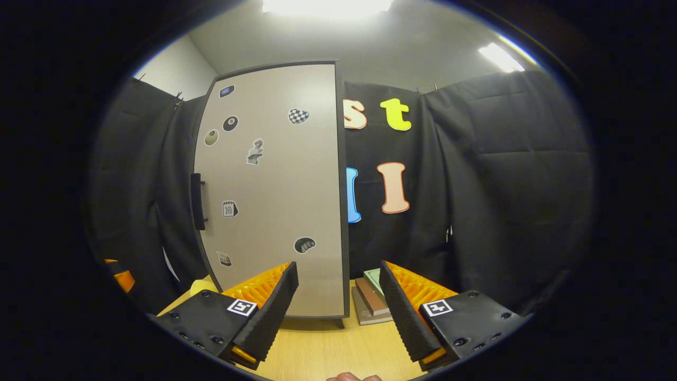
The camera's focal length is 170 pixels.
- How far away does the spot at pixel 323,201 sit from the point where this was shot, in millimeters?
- 340 mm, roughly.
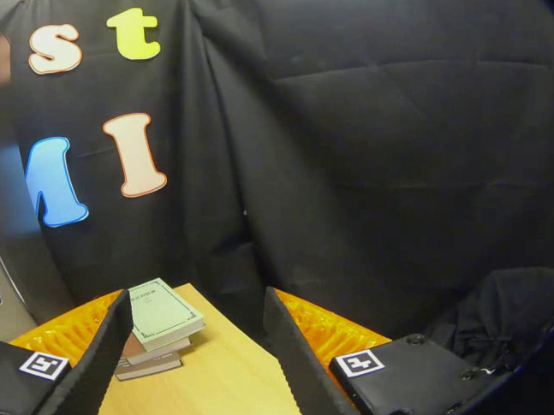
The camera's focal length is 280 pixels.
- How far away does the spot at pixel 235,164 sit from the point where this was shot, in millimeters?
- 908 mm, roughly.
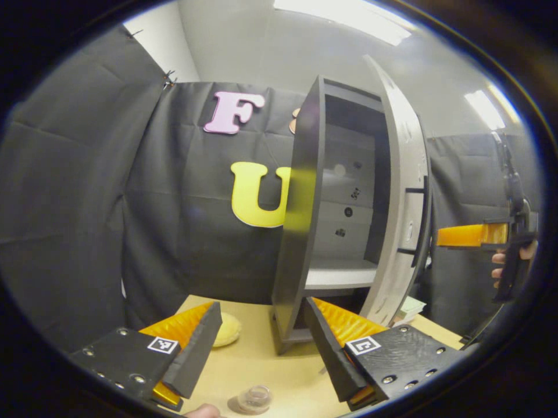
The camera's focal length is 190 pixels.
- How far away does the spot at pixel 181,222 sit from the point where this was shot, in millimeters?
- 793 mm, roughly.
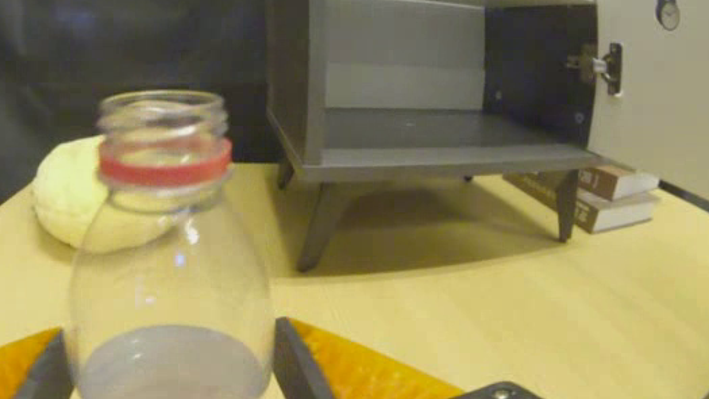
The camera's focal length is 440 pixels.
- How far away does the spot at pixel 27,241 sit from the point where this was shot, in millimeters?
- 435 mm, roughly.
